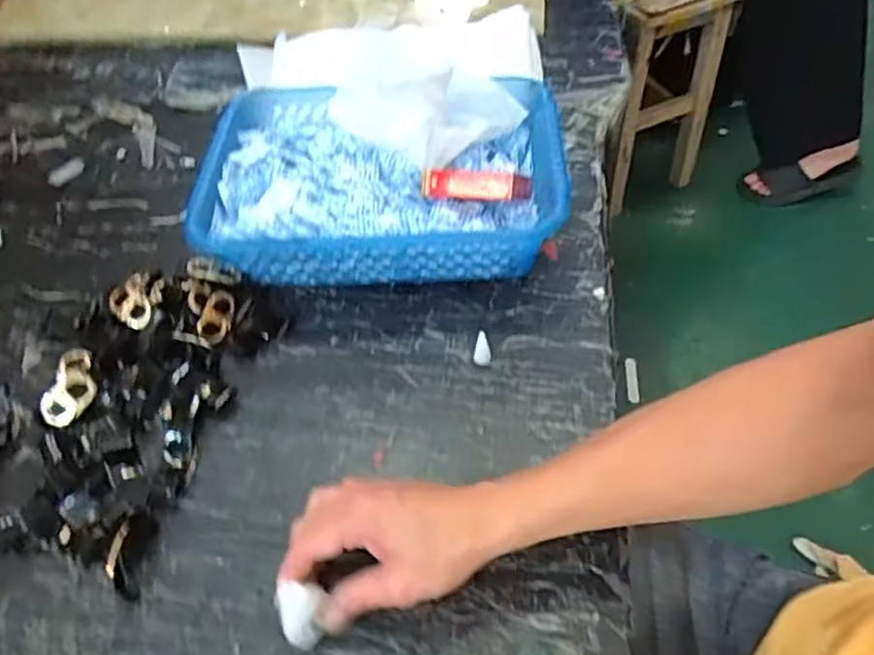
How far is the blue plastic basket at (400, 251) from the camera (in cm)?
65.1
